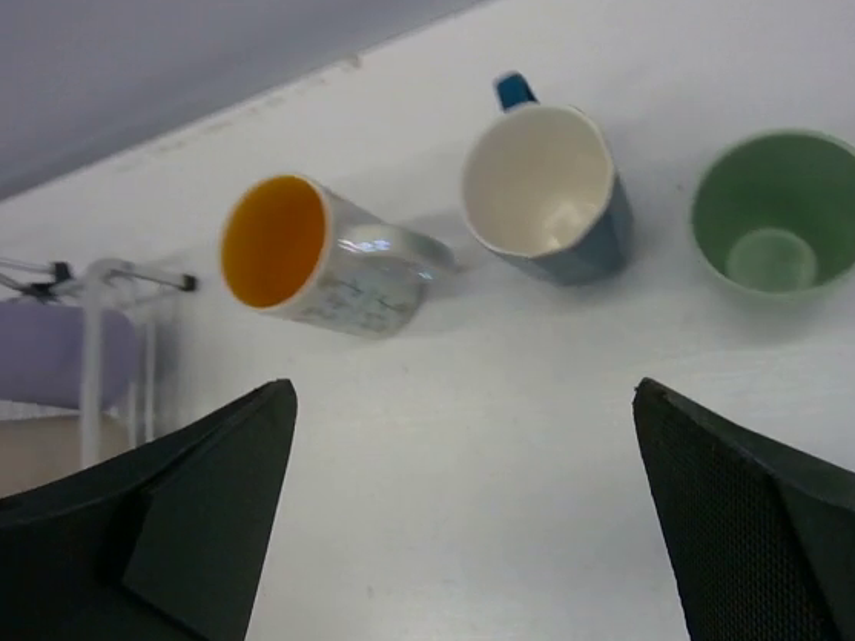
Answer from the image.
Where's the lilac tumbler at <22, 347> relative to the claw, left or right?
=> left
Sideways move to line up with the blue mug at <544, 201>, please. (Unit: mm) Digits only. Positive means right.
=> +43
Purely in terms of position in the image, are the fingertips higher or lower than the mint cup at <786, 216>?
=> lower
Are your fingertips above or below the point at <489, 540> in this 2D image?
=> above
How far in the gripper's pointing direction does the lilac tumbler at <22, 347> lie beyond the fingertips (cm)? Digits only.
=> 16.2
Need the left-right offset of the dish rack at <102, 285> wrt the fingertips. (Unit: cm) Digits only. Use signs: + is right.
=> -27.8
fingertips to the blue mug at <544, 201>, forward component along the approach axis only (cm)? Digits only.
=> 17.0
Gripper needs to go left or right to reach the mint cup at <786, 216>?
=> right
